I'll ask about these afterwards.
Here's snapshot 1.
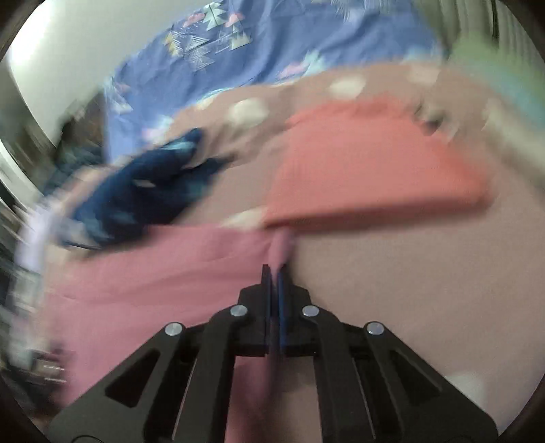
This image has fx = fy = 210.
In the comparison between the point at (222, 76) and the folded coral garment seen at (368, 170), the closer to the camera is the folded coral garment seen at (368, 170).
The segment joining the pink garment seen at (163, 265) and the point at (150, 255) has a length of 33 mm.
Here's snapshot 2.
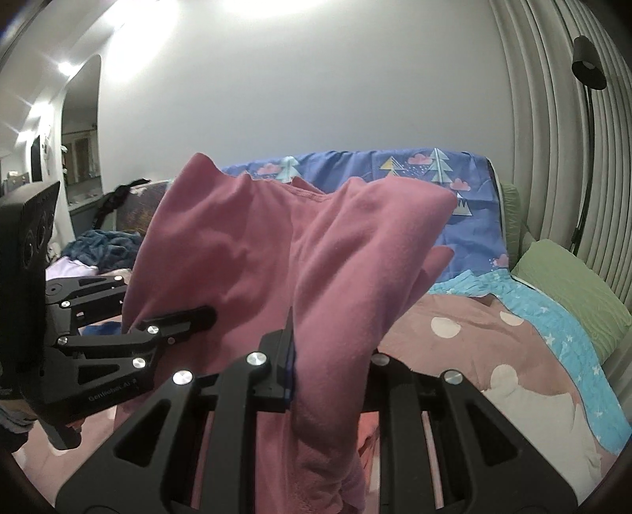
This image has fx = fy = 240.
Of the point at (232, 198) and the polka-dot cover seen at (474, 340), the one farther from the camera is the polka-dot cover seen at (474, 340).
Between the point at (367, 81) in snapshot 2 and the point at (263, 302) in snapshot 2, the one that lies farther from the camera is the point at (367, 81) in snapshot 2.
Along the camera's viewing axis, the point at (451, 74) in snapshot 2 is 786 mm out.
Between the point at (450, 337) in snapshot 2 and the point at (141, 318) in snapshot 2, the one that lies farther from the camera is the point at (450, 337) in snapshot 2.
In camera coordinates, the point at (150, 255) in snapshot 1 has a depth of 184 mm.
